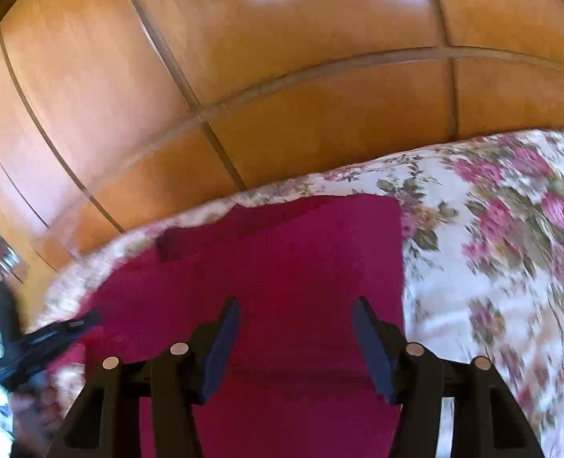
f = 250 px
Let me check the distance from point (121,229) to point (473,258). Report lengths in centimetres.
69.8 centimetres.
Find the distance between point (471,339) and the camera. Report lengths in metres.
0.124 metres.
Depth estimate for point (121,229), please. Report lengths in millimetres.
544 millimetres.
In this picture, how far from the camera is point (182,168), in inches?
15.8 inches.
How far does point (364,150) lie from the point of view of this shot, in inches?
13.6 inches.
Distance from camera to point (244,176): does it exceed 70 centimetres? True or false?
False.
